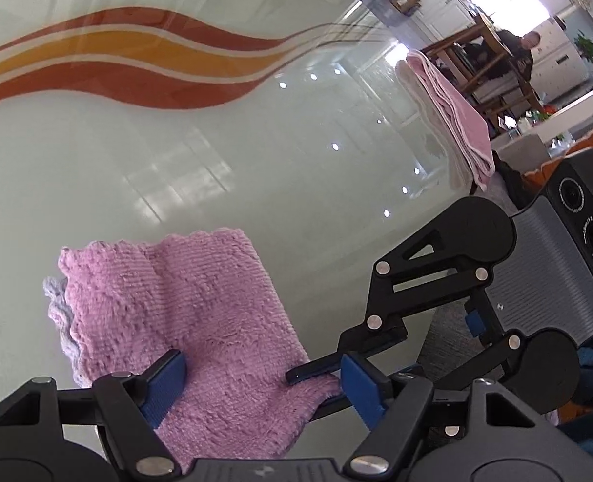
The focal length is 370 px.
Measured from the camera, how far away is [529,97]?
3.006m

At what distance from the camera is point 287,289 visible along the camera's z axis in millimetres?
244

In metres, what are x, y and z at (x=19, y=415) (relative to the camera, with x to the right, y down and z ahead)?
(-0.065, 0.040, 0.061)

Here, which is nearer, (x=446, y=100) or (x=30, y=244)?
(x=30, y=244)

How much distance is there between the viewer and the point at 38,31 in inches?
7.75

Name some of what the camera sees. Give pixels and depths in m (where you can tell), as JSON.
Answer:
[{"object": "glass table", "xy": [113, 156]}, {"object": "pink towel", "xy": [201, 326], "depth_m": 0.162}]

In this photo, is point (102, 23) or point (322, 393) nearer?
point (322, 393)

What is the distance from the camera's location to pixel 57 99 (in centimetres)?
18.9

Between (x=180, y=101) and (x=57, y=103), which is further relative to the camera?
(x=180, y=101)

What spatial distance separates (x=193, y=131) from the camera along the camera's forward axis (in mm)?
251

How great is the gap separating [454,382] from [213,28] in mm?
372

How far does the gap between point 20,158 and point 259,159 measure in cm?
17.4

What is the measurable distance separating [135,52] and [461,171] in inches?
23.09

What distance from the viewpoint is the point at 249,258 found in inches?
7.24

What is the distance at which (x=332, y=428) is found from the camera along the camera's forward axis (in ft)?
0.721

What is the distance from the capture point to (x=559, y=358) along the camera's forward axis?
14.5 cm

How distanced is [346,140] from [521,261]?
0.838ft

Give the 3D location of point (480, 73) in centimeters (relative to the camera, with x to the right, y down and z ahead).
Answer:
(168.5, -155.1, 279.1)
